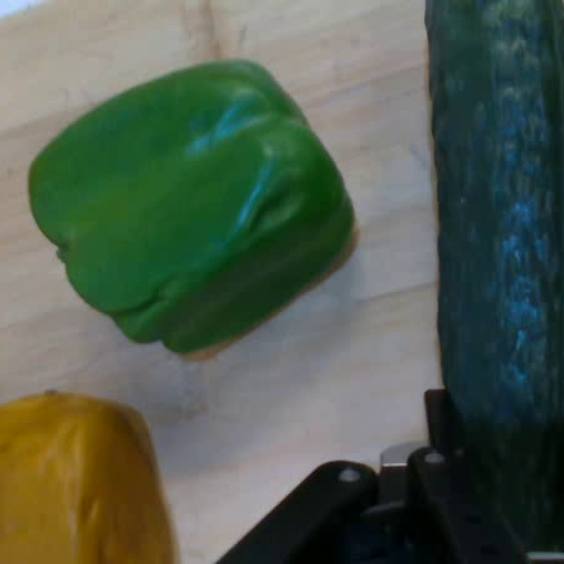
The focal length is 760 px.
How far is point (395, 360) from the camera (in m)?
0.25
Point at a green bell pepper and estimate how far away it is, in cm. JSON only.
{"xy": [191, 202], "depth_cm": 20.1}
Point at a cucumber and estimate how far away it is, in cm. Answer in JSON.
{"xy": [502, 76], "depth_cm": 15.9}
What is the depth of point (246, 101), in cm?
20.5
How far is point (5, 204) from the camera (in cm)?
28.4
